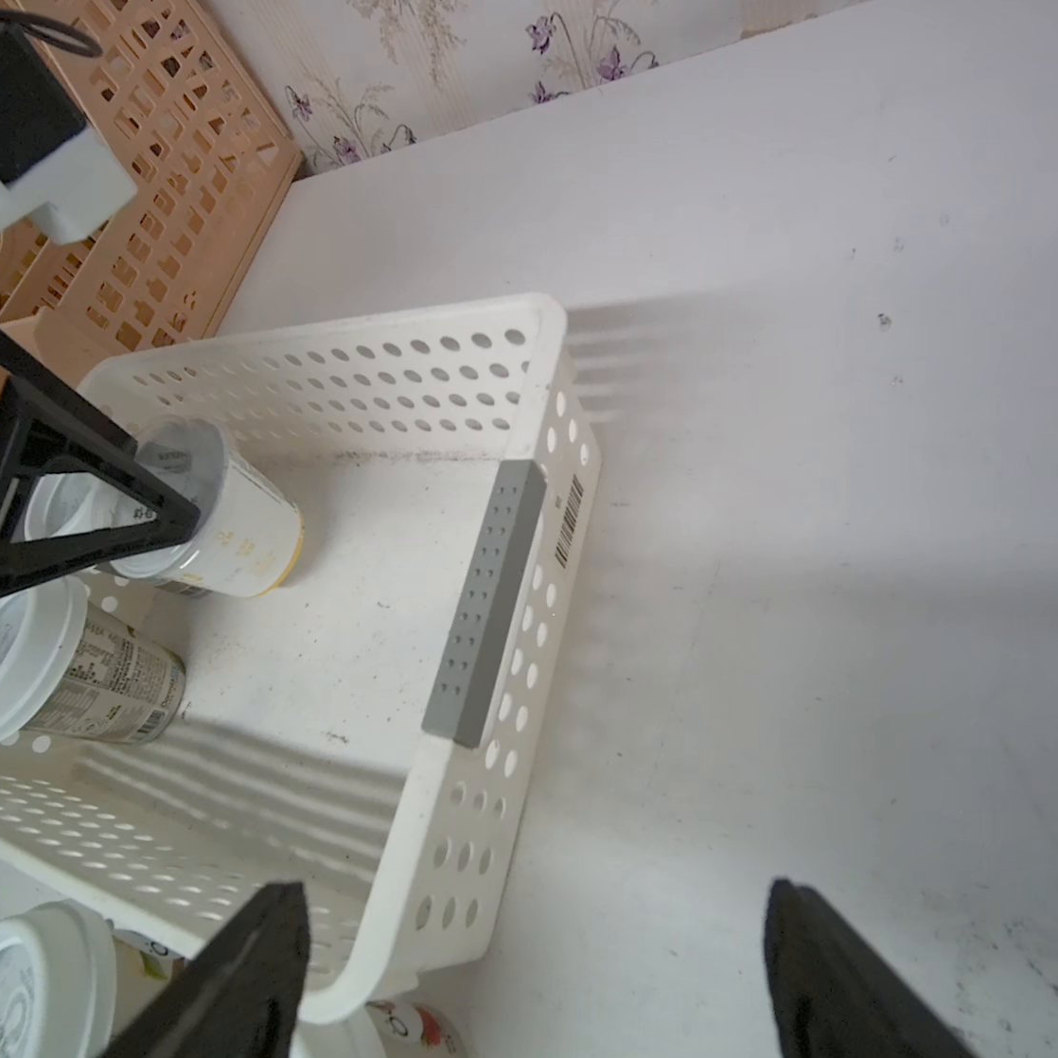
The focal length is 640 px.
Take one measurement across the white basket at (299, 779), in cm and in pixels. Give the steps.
Real size ≈ 21.8 cm
Opposite edges: (140, 931), (452, 307)
Apparent size = √((452 - 140)² + (931 - 307)²) = 698 px
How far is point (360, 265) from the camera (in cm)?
45.1
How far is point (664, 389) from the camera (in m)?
0.291
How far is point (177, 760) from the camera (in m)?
0.317
